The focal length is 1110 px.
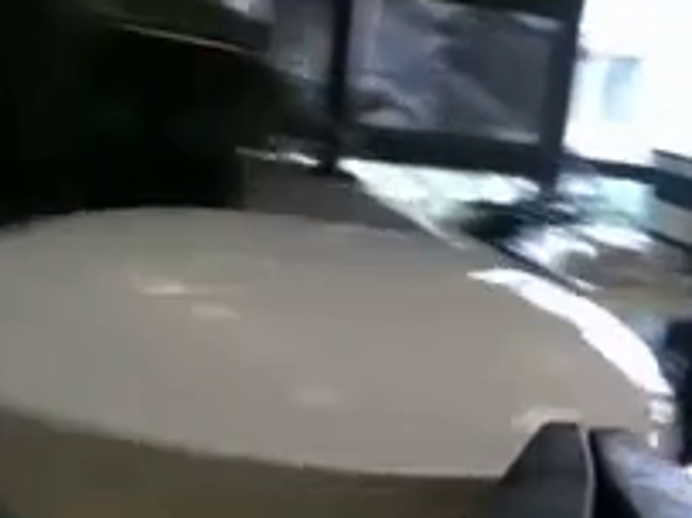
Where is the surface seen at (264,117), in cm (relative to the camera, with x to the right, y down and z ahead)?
(-1.8, -3.3, 26.8)

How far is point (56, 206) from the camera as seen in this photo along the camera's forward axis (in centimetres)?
26.1

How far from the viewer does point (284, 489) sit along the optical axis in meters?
0.126

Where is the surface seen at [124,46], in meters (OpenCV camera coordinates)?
(-0.047, -0.046, 0.249)

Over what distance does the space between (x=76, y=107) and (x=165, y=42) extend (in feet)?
0.079

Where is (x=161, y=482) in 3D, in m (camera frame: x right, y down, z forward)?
(-0.021, 0.026, 0.132)

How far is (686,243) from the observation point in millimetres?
2112

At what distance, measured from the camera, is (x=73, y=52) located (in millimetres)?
246

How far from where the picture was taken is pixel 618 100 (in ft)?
11.400

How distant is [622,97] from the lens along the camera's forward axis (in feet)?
11.408

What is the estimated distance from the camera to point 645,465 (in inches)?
3.58

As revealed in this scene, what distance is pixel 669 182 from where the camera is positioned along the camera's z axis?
2157mm

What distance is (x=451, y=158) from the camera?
11.129ft
